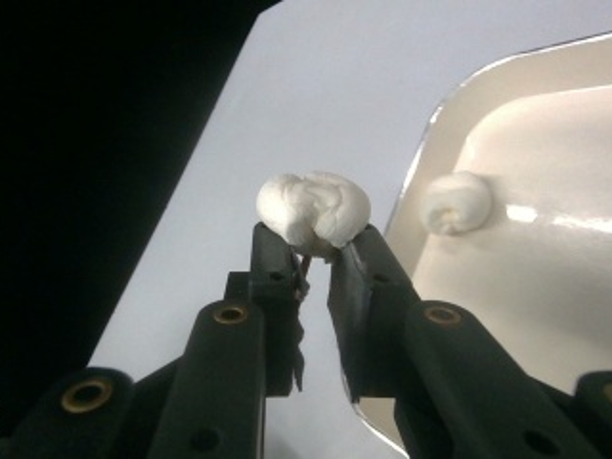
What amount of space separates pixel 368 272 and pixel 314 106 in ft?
0.791

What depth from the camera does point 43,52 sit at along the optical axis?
0.838 m

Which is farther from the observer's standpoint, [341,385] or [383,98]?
[383,98]

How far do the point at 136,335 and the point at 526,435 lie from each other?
0.380 m

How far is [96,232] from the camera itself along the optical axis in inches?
38.16

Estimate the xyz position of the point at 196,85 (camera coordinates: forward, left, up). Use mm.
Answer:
(1006, 273, 357)

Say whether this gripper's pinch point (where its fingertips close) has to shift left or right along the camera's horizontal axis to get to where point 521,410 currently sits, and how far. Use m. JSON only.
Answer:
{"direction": "right", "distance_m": 0.028}

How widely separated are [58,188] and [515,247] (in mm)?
994

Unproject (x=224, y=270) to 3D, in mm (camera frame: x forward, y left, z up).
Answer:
(303, 60, -30)

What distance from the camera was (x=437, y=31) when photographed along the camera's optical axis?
0.238 meters

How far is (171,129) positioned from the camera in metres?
1.001

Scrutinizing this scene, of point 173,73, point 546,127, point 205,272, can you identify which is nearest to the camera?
point 546,127

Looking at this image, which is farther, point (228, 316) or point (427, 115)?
point (427, 115)

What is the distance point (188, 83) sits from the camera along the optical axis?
3.268ft

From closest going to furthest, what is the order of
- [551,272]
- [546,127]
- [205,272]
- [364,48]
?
[551,272] → [546,127] → [364,48] → [205,272]

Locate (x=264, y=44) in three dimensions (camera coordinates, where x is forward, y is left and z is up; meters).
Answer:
(0.432, 0.044, 0.193)

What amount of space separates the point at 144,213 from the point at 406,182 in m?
0.951

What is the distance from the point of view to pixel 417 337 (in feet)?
0.226

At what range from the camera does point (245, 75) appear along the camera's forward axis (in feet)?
1.435

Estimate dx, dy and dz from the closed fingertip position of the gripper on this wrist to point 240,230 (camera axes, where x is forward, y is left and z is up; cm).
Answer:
(19.9, 4.9, 0.6)

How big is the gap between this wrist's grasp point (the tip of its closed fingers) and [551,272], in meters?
0.086

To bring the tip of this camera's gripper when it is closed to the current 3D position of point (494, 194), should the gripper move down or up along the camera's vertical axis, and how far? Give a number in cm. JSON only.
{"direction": "up", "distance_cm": 2.0}

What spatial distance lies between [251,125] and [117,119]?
70.2 cm

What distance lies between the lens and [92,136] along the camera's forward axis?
917 millimetres

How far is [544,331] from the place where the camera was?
13.7 cm

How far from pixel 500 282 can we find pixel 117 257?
1014mm

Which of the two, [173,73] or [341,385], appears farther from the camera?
[173,73]
